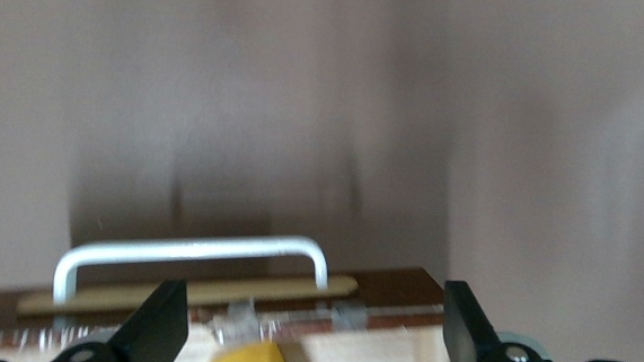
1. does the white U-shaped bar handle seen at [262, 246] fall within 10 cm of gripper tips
no
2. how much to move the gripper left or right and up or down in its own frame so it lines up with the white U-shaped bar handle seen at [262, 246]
5.4 cm to the left, 4.6 cm down
